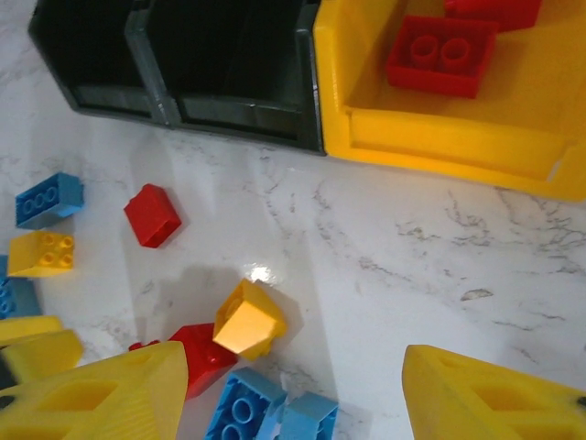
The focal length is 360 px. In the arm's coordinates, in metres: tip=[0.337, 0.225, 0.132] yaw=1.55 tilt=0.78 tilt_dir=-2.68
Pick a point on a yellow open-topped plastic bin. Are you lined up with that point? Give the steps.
Yellow open-topped plastic bin: at (439, 137)
Spot straight below the gripper: (386, 336)
Error right in the image ≈ 0.039 m
Error up in the image ≈ 0.090 m
Image right, in the arm's axes = (cos(yaw), sin(yaw)) = (cos(1.55), sin(1.55)) = (0.021, 1.000)
Image up, in the arm's axes = (-sin(yaw), cos(yaw)) = (-1.000, 0.021)
Move = error right * image right + error up * image up = 0.039 * (0.021, 1.000) + 0.090 * (-1.000, 0.021) = (-0.089, 0.041) m
Target = tip + move = (0.337, 0.225) + (-0.089, 0.041) = (0.248, 0.266) m
Distance to move = sqrt((-0.089)^2 + 0.041^2) = 0.098 m
Lined up (within 0.02 m)? 0.098 >= 0.02, so no
